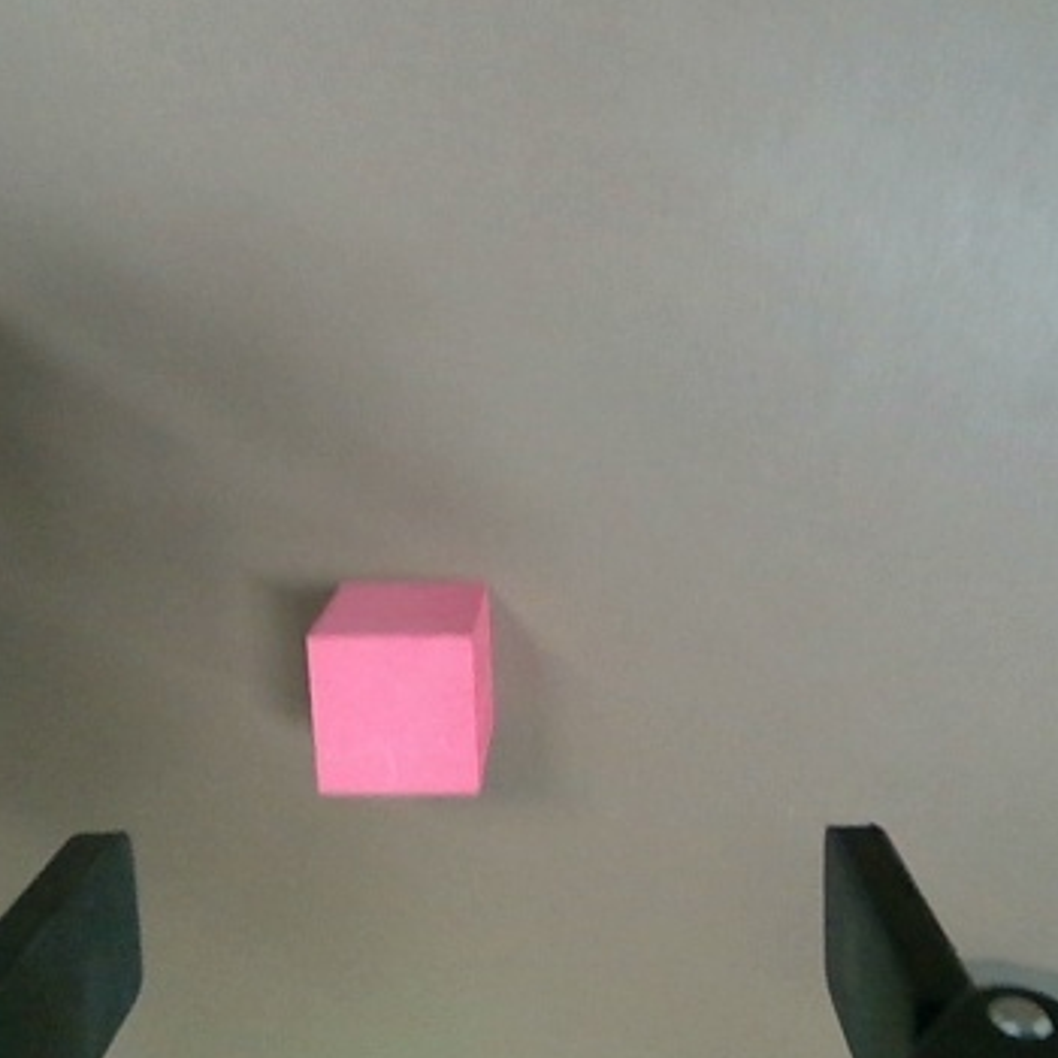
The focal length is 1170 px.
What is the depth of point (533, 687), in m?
0.47
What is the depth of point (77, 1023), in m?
0.13
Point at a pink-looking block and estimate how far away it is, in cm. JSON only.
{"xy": [403, 651], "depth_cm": 41.0}
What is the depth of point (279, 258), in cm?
44.5
